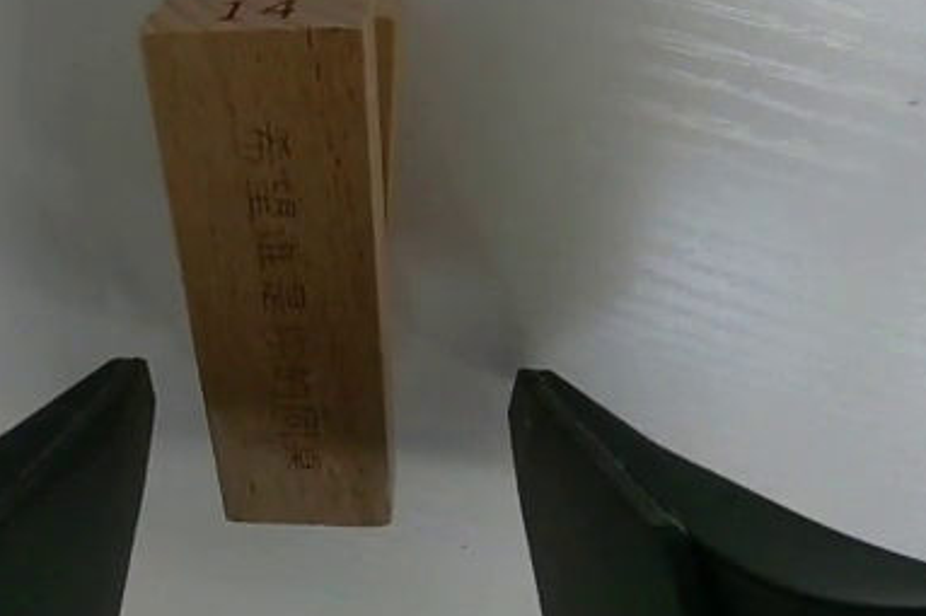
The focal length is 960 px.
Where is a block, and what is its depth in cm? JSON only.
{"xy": [262, 78], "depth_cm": 10.2}
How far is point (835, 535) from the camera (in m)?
0.082
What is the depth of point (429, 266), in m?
0.145
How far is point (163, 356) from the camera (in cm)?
16.0
